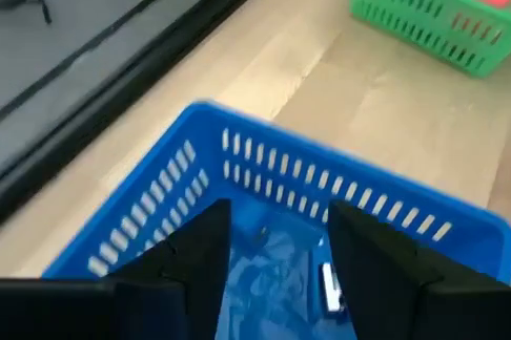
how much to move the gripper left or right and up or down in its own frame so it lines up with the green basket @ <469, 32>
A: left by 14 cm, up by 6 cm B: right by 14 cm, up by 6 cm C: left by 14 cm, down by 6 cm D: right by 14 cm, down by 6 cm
B
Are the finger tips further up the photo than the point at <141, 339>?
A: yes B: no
A
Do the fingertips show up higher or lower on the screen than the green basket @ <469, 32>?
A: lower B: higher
A
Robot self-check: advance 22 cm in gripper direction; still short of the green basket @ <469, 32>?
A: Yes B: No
B
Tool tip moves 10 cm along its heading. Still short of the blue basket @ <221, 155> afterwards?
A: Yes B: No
B
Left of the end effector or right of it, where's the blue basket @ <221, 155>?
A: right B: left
B
